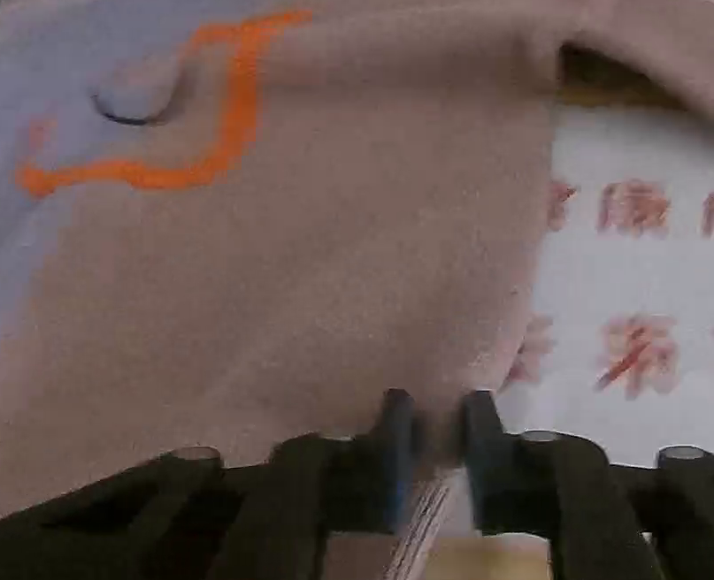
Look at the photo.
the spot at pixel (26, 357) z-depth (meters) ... 0.20
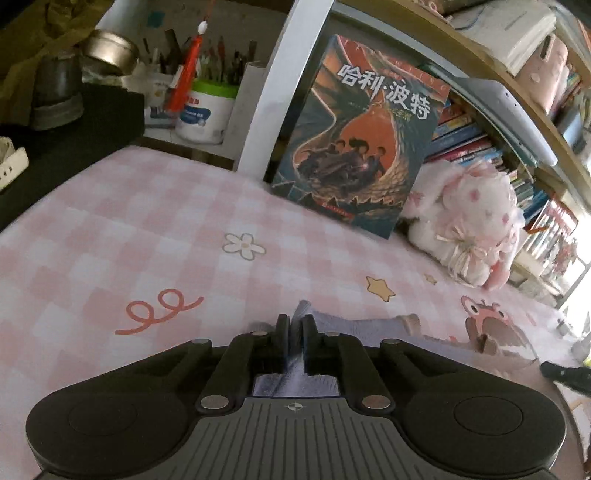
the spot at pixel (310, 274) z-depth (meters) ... 0.25
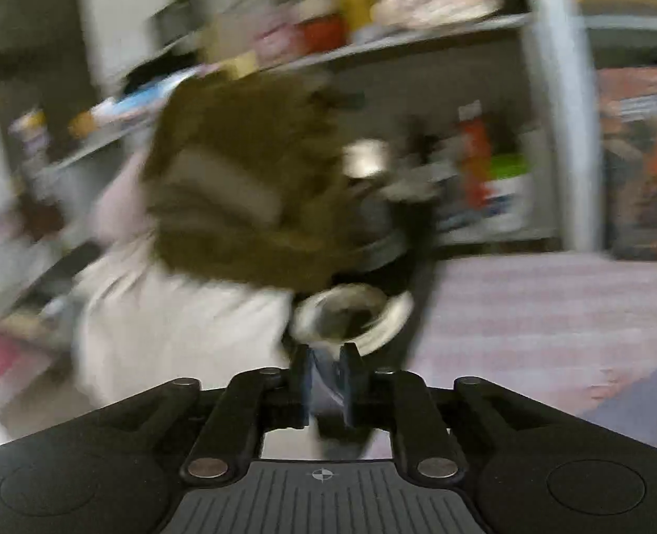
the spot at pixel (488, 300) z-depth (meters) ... 0.44
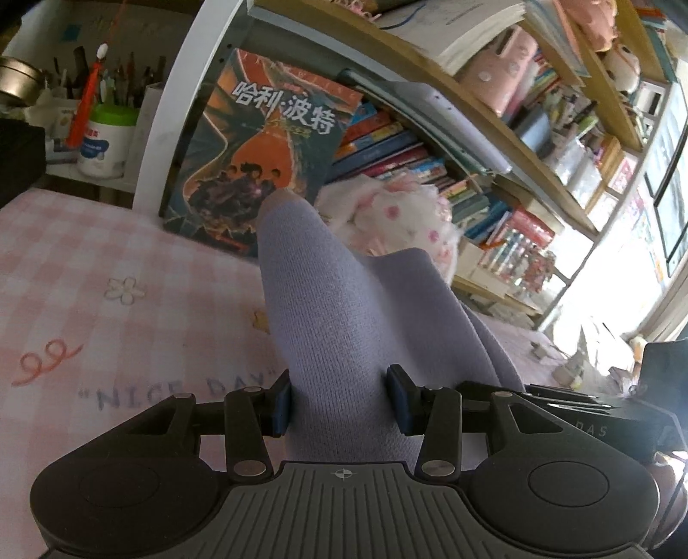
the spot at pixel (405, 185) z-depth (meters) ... 0.39
